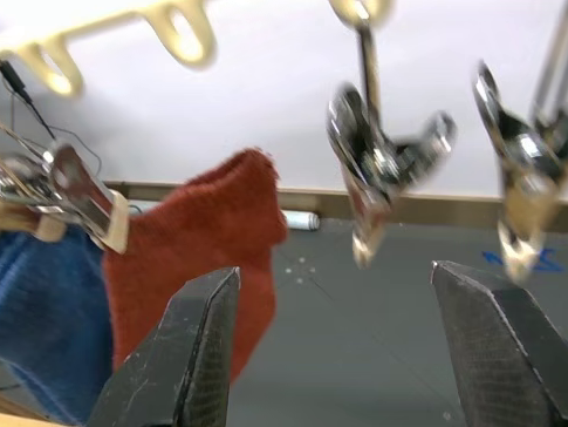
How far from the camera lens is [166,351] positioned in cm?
7.0

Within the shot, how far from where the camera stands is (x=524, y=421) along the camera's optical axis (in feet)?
0.212

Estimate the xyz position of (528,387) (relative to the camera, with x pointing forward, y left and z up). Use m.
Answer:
(0.064, -0.035, -0.025)

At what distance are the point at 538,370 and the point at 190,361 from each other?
50 mm

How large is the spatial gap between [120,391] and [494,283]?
6.4 cm

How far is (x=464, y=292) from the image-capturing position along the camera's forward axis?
0.088 metres

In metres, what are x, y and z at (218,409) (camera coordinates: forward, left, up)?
(0.076, 0.011, -0.033)

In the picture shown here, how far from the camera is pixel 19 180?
19.6cm

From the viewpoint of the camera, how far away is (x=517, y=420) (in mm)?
66

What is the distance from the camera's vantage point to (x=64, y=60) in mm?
177

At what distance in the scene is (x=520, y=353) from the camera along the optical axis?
6.6cm

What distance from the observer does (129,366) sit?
69 mm

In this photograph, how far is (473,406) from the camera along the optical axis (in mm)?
84

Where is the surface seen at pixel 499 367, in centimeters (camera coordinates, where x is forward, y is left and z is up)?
(7.3, -3.5, -2.5)
